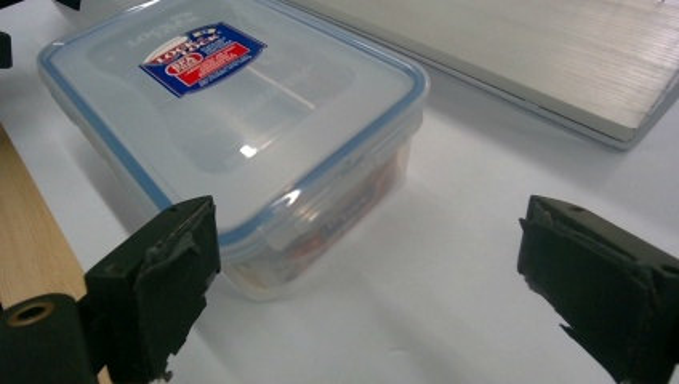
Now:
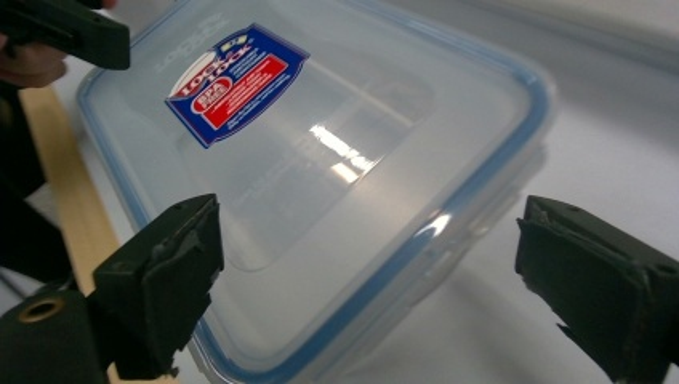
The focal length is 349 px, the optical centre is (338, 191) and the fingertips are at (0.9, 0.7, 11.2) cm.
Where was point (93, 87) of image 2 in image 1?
[55, 51]
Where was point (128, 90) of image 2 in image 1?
[98, 57]
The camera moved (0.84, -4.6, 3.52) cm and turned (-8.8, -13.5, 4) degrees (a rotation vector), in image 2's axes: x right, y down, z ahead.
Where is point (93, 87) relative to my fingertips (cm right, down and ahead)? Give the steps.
Same point in image 1: (55, 51)
Lens distortion: small
With the camera's turn undone = (55, 51) rotated by (8.8, 13.5, -4) degrees = (149, 27)
Parallax in y = 27 − 87 = -60 px
Pixels from centre = 27 − 191 = -164 px
Depth = (focal length × move down − pixels from centre × move ahead) / parallax = (349 × (-4.6) − (-164) × 3.52) / (-60) = (-1605.4 − (-577.28)) / (-60) = -1028.12 / (-60) = 17.1 cm
Right of the camera = (x − centre x) × depth / focal length = (93 − 338) × 17.1 / 349 = -12.0 cm
Down from the camera = (y − centre y) × depth / focal length = (87 − 191) × 17.1 / 349 = -5.1 cm
From the fingertips = (right, down, depth) − fingertips = (-12.0, -5.1, 17.1) − (0.9, 0.7, 11.2) = (-12.9, -5.8, 5.9) cm
Would closing now pinch that exact spot? no
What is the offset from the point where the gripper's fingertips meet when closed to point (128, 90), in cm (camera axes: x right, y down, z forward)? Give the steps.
Same point in image 1: (98, 57)
Lens distortion: small
With the camera's turn undone = (98, 57) rotated by (8.8, 13.5, -4) degrees = (183, 27)
Parallax in y = 27 − 90 = -63 px
Pixels from centre = 27 − 191 = -164 px
Depth = (focal length × move down − pixels from centre × move ahead) / parallax = (349 × (-4.6) − (-164) × 3.52) / (-63) = (-1605.4 − (-577.28)) / (-63) = -1028.12 / (-63) = 16.3 cm
Right of the camera = (x − centre x) × depth / focal length = (128 − 338) × 16.3 / 349 = -9.8 cm
Down from the camera = (y − centre y) × depth / focal length = (90 − 191) × 16.3 / 349 = -4.7 cm
From the fingertips = (right, down, depth) − fingertips = (-9.8, -4.7, 16.3) − (0.9, 0.7, 11.2) = (-10.7, -5.4, 5.1) cm
Would closing now pinch that exact spot? no
